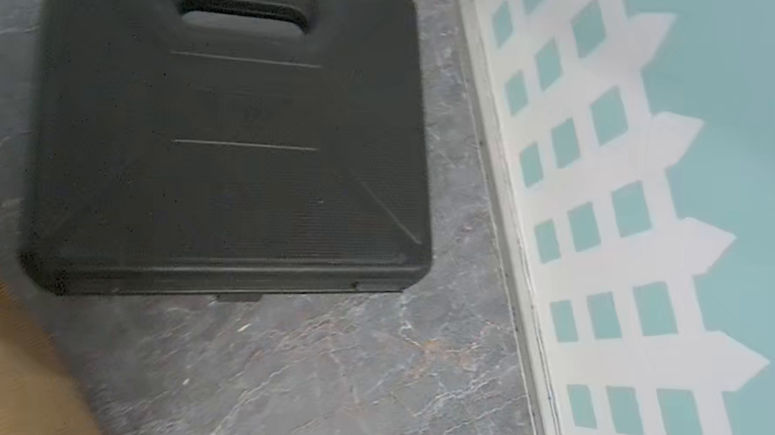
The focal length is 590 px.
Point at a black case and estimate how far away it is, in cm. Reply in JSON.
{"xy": [229, 152], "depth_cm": 34.0}
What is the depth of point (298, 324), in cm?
39.5
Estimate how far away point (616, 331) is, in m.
0.407
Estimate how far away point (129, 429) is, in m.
0.351
